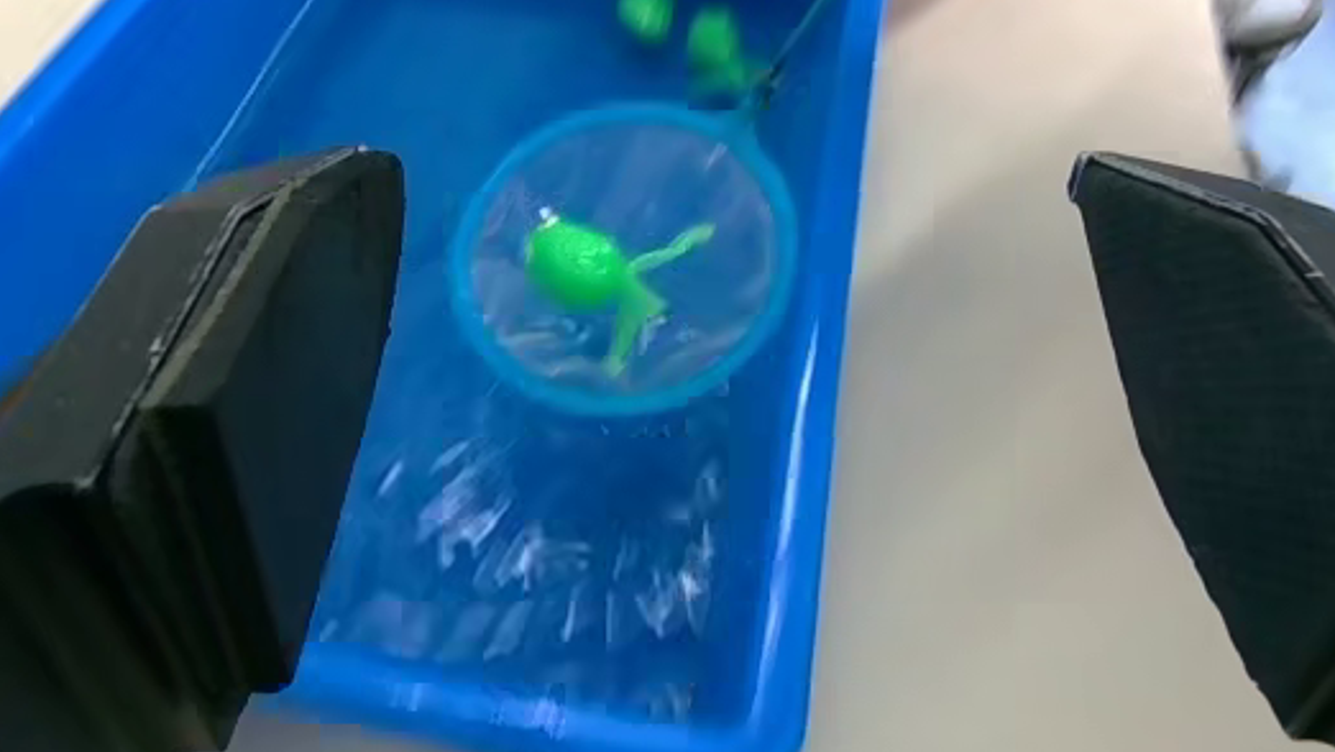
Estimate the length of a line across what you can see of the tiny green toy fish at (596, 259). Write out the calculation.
True span ~ 3.4 cm
Edges: (541, 225), (663, 301)
Apparent span = sqrt((663 - 541)**2 + (301 - 225)**2) = 144 px
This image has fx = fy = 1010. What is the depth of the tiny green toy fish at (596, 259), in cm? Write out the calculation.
Distance = focal length * true span / apparent span = 1010 * 3.4 / 144 = 23.8 cm
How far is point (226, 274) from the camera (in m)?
0.065
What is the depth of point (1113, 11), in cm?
41.2
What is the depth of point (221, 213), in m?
0.071
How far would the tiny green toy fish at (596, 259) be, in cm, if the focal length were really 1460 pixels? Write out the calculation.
Distance = focal length * true span / apparent span = 1460 * 3.4 / 144 = 34.5 cm
